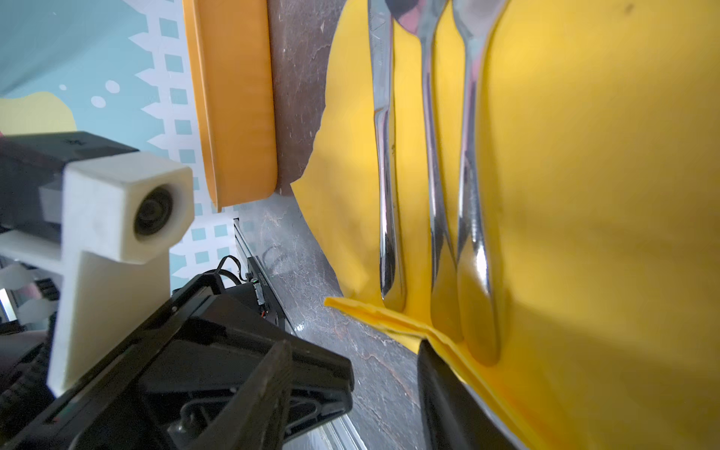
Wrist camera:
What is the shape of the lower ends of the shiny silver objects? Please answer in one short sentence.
The lower ends are rounded.
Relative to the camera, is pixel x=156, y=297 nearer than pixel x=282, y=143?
Yes
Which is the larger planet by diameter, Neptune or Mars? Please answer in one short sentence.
Neptune is larger than Mars.
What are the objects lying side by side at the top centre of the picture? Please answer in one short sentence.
They are pieces of metal cutlery.
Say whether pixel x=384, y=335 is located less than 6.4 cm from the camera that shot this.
No
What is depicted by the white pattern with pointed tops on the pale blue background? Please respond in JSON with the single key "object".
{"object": "picket fence"}
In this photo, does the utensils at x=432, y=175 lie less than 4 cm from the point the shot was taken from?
No
